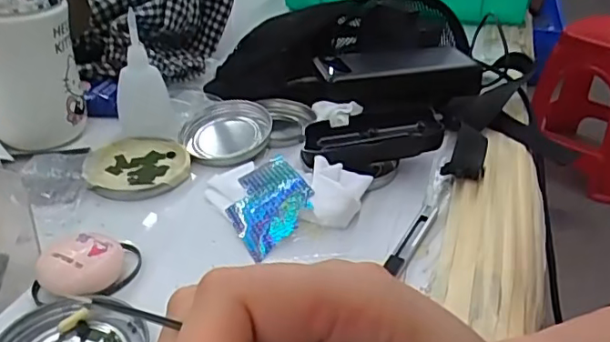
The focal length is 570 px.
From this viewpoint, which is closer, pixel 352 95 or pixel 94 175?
pixel 94 175

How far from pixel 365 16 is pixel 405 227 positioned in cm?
33.3

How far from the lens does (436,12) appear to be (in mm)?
638

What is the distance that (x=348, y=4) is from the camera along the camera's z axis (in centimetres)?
63.0

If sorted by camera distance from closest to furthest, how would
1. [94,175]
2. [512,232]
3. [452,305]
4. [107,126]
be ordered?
[452,305] < [512,232] < [94,175] < [107,126]

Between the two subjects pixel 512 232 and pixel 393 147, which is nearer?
pixel 512 232

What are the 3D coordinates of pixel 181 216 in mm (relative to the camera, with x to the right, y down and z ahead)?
(-87, 32, 403)

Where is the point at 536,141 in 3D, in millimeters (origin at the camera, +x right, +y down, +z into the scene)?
(206, -26, 510)

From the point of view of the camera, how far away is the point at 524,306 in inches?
13.53

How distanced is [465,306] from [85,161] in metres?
0.302

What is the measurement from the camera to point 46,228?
15.31 inches

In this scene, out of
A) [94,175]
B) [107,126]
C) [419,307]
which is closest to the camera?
[419,307]

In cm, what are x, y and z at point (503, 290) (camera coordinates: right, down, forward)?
(11.9, 7.1, 34.1)

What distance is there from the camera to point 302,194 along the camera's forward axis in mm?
396

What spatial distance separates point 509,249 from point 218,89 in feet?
0.983

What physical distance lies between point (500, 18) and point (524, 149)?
1.182 ft

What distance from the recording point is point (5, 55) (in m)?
0.444

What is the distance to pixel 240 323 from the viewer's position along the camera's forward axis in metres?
0.131

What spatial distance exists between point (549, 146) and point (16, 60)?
45.2 cm

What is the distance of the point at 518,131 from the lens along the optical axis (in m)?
0.513

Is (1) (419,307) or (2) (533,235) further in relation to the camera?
(2) (533,235)

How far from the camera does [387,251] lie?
1.242ft

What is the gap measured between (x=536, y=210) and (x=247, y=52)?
318 millimetres
